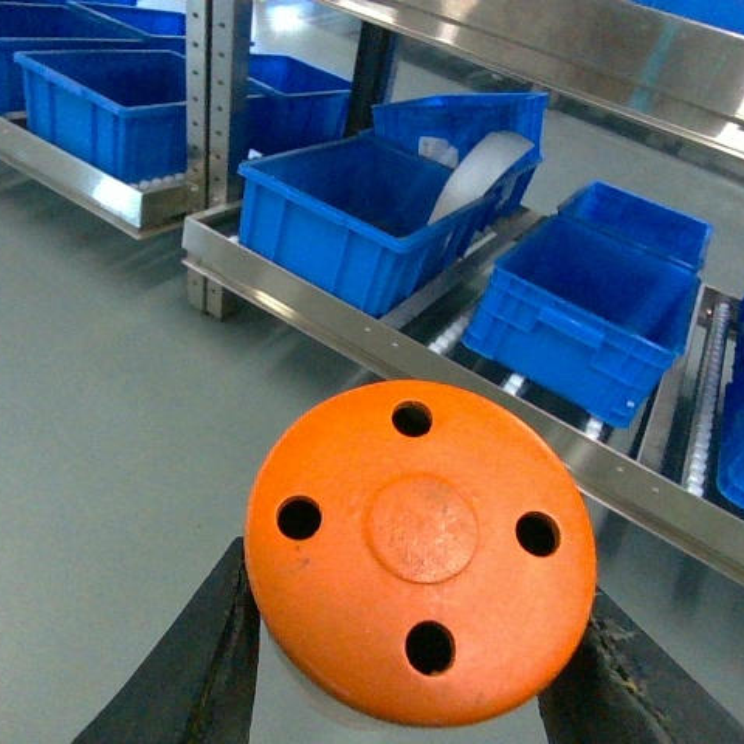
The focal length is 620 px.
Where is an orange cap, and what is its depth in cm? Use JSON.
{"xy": [419, 552], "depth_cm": 7.1}
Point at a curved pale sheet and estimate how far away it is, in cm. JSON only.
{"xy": [479, 169], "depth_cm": 132.2}
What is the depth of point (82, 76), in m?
1.495
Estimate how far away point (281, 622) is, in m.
0.071
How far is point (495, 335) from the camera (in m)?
1.086
